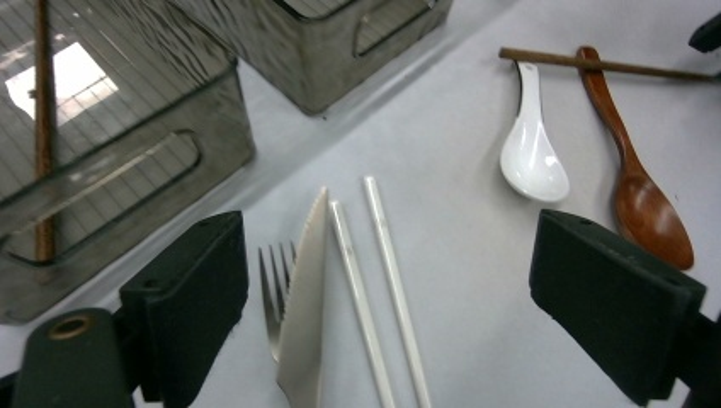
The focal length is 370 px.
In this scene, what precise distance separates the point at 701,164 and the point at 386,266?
243mm

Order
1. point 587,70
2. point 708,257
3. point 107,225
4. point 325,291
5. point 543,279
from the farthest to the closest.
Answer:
1. point 587,70
2. point 708,257
3. point 325,291
4. point 107,225
5. point 543,279

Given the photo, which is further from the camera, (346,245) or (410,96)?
(410,96)

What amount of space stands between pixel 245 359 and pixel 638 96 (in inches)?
13.09

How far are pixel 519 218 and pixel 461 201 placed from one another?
0.038 meters

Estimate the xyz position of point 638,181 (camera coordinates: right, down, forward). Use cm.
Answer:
(17.7, -1.5, 23.4)

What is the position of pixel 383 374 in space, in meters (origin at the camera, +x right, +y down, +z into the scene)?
(0.012, 0.087, 0.187)

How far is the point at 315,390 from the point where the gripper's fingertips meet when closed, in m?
0.098

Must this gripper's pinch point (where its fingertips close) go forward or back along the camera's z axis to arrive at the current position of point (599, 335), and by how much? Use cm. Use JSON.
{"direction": "back", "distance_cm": 3.6}

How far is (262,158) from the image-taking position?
0.755 feet

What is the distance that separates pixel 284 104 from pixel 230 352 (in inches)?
6.15

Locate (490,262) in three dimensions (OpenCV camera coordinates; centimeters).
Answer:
(7.7, 3.4, 21.7)

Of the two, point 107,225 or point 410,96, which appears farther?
point 410,96

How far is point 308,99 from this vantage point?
9.10 inches

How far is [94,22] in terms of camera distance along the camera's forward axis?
0.259m

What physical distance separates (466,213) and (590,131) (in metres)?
0.121

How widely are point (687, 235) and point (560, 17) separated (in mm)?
202

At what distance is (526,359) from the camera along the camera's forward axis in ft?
0.646

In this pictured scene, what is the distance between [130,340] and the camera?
0.205 feet

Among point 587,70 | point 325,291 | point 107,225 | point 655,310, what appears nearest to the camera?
point 655,310

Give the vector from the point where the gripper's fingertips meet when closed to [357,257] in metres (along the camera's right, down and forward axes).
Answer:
(-0.011, 0.023, 0.098)

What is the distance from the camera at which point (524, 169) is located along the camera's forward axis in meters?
0.229

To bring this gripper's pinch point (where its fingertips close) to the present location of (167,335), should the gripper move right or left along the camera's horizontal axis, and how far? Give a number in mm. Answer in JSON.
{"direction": "left", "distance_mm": 43}

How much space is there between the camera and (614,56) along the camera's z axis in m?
0.299

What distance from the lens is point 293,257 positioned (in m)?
0.198

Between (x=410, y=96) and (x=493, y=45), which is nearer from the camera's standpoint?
(x=410, y=96)

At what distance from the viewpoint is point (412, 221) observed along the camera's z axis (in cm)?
22.3
